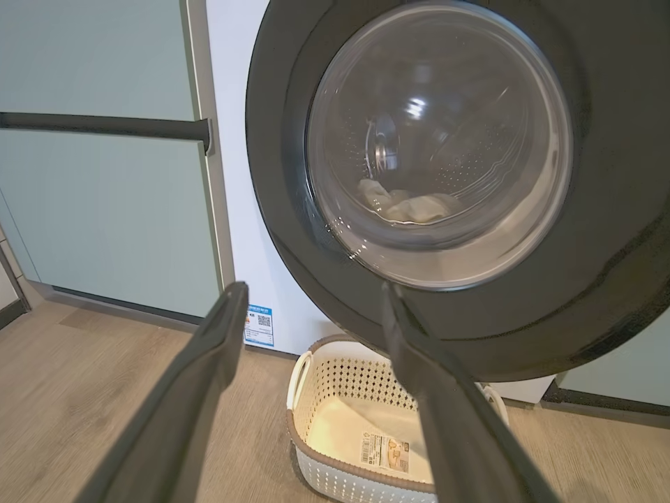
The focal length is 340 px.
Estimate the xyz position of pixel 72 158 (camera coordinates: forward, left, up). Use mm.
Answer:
(603, 494, 174)

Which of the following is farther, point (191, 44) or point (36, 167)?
point (36, 167)

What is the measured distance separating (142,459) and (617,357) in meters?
0.705

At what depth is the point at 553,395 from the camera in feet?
2.114

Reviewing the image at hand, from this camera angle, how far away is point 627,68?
33.5 centimetres

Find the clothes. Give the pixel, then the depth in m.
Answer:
(408, 205), 0.508 m

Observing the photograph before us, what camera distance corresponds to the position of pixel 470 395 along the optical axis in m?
0.065

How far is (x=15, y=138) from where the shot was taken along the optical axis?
615mm

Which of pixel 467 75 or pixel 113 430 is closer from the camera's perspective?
pixel 467 75

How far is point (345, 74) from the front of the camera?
43.5 cm

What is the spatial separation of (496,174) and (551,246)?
0.112 metres

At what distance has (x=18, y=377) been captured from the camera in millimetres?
709

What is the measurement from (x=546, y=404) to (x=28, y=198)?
1151mm

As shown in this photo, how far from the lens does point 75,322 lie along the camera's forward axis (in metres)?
0.869

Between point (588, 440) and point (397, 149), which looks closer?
point (397, 149)

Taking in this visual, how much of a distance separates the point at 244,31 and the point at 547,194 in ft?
1.415

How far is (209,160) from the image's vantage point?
0.537 metres

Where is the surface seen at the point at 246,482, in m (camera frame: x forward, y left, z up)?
(0.537, 0.142, -0.368)
